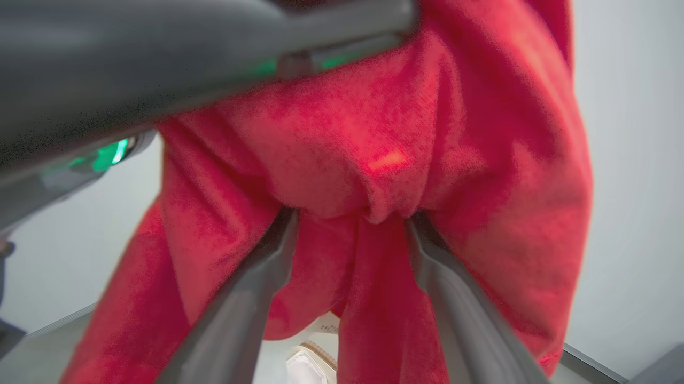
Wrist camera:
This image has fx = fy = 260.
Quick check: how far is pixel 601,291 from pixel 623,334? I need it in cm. 10.1 centimetres
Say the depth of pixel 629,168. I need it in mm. 414 millimetres
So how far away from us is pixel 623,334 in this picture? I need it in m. 0.483 metres
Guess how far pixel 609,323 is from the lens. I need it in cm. 49.4 centimetres
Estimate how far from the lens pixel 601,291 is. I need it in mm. 489 millimetres
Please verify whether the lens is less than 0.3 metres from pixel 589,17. nope
